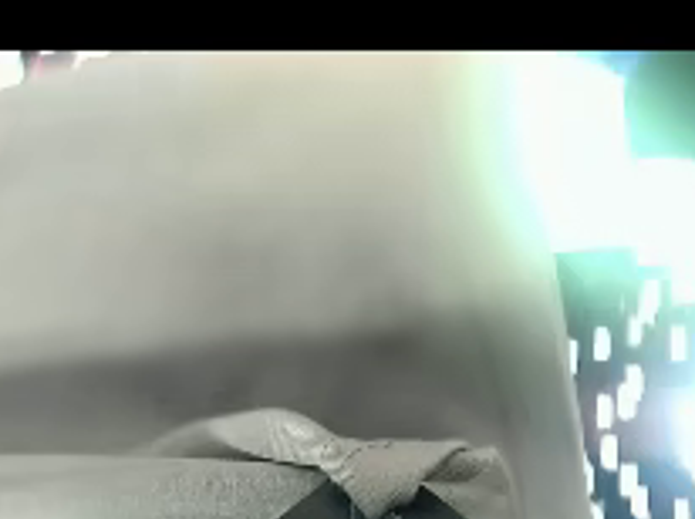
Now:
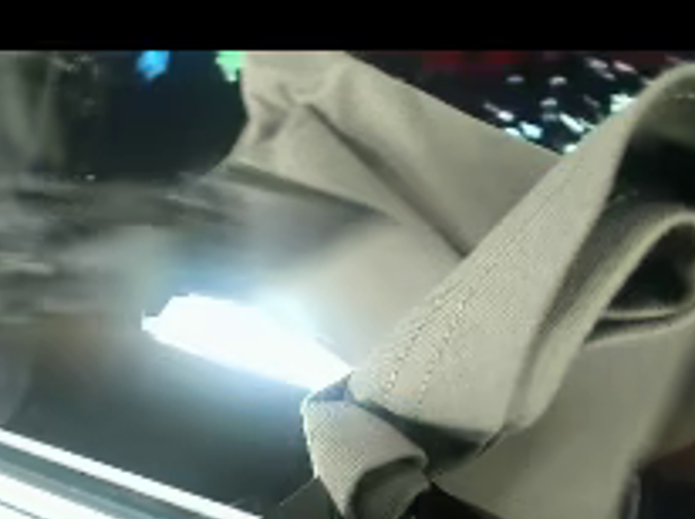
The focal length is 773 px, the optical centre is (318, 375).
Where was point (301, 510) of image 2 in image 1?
on the gripper
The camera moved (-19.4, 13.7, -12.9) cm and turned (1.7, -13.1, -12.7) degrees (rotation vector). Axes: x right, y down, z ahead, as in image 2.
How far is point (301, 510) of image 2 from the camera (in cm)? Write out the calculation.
Match in image 1: it moves with the camera, so can't triangulate
Depth ≈ 13.5 cm
